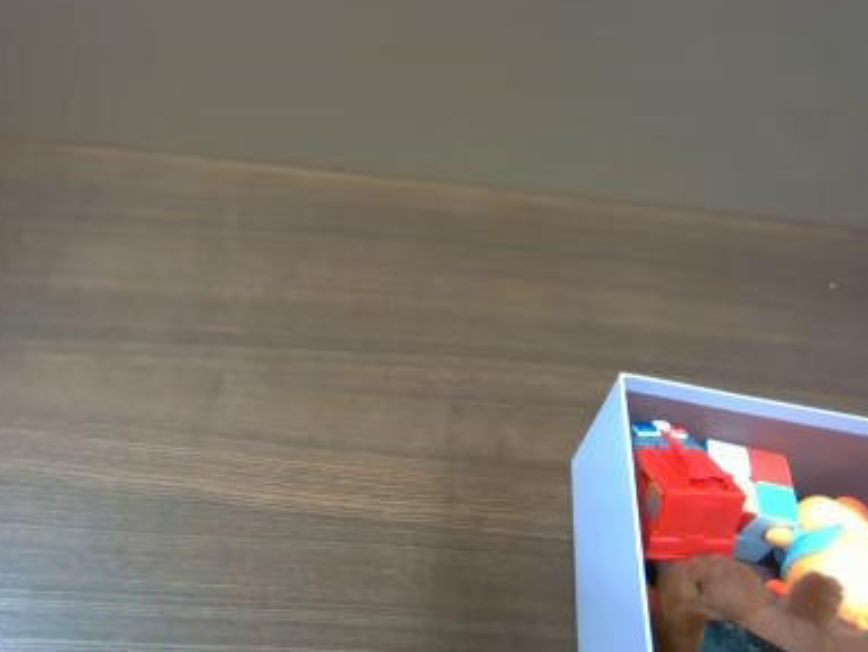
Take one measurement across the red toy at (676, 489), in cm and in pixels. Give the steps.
Actual size ≈ 4.7 cm
Edges: (640, 493), (734, 484)
Size in the image = √((734 − 640)² + (493 − 484)²) = 94 px
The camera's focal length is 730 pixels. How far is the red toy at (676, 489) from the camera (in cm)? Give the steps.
Distance = focal length × actual size / size in the image = 730 × 4.7 / 94 = 36.5 cm
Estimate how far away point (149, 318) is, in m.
0.554
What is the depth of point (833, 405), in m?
0.547
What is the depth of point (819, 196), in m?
0.683
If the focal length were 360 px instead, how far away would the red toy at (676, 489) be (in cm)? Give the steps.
Distance = focal length × actual size / size in the image = 360 × 4.7 / 94 = 18.0 cm
